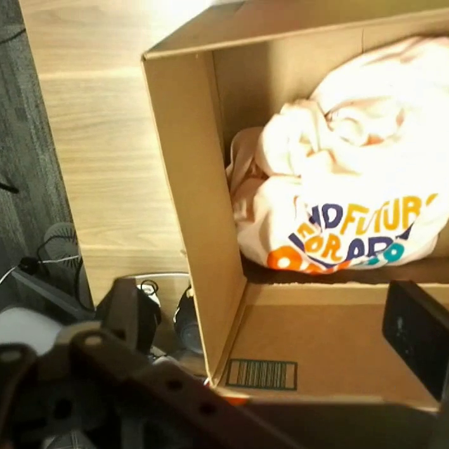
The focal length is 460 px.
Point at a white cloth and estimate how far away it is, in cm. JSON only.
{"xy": [375, 158], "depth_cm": 52.4}
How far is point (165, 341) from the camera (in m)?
0.838
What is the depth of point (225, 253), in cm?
55.3
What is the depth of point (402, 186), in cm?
53.5
